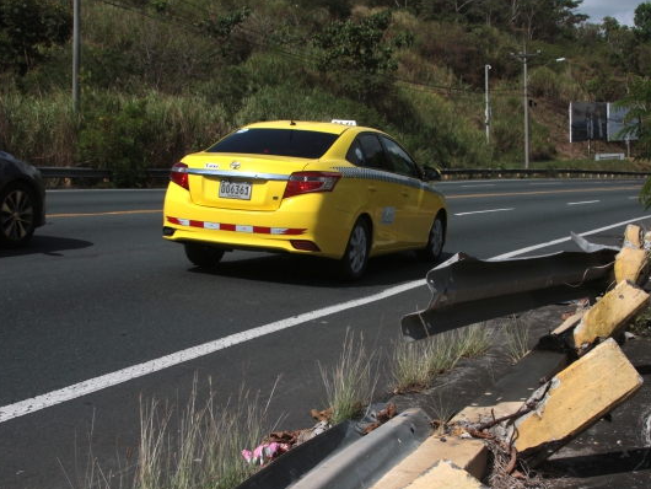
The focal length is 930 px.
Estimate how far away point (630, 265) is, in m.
7.383
